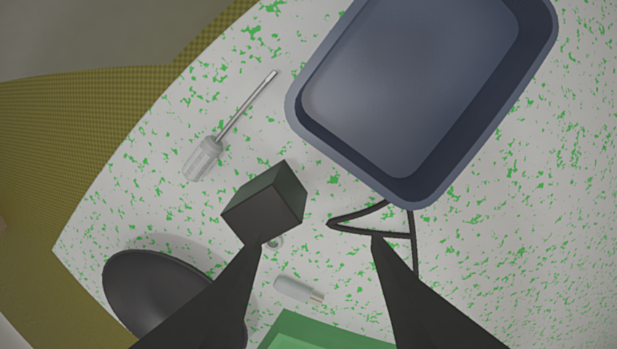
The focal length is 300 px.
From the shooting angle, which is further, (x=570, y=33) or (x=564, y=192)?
(x=564, y=192)

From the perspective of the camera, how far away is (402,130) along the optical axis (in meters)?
0.227

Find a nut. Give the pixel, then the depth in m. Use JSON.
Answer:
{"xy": [274, 245], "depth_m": 0.270}

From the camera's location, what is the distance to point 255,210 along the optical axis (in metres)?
0.201

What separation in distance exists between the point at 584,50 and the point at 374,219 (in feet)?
0.897

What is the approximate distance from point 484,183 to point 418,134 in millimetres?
84

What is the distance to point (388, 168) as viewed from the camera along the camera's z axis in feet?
0.784

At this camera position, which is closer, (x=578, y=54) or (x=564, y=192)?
(x=578, y=54)

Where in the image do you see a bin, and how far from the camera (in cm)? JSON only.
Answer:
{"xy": [418, 88], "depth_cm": 21.5}

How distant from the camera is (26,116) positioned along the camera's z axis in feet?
3.749

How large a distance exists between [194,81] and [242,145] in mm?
68

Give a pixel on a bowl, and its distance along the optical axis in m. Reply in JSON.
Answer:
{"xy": [151, 289], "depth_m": 0.308}

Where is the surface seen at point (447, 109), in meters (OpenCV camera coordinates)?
(0.111, -0.052, 0.218)

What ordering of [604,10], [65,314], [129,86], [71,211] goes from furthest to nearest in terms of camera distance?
[65,314] > [71,211] > [129,86] > [604,10]

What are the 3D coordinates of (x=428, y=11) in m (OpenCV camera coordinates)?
(0.091, -0.124, 0.194)

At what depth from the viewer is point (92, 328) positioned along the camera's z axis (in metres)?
1.706

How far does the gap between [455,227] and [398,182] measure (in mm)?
85

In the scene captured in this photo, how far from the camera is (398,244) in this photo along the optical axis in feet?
0.874

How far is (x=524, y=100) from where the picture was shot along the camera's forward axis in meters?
0.211

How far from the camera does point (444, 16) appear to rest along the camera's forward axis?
19.3 cm

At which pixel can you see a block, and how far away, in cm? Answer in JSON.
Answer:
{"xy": [267, 204], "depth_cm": 19.9}

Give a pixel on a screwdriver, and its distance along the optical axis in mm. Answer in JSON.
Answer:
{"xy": [214, 143], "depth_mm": 228}

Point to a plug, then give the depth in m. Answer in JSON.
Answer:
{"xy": [297, 290], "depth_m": 0.277}
